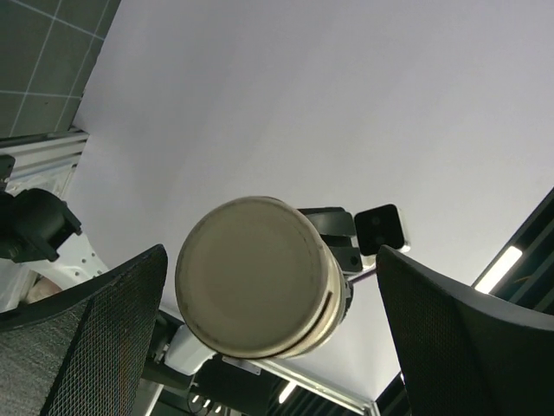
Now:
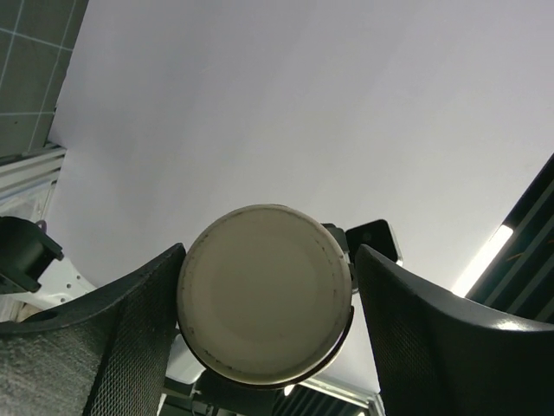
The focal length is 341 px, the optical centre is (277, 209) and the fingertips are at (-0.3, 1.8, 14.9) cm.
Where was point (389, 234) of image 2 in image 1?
[398, 218]
